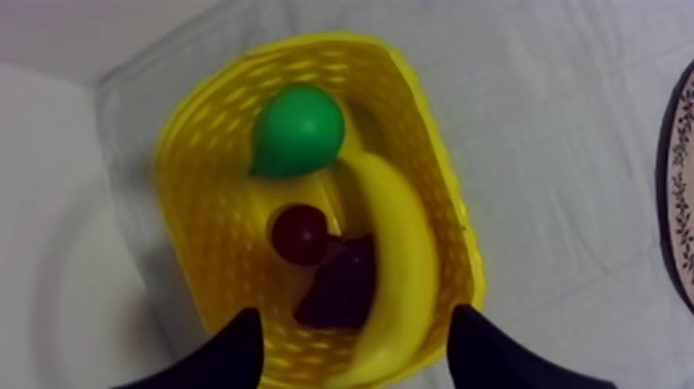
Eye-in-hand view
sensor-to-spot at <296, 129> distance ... 27.6 cm
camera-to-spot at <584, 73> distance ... 31.1 cm
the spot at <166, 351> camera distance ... 37.8 cm
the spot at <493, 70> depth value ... 32.7 cm
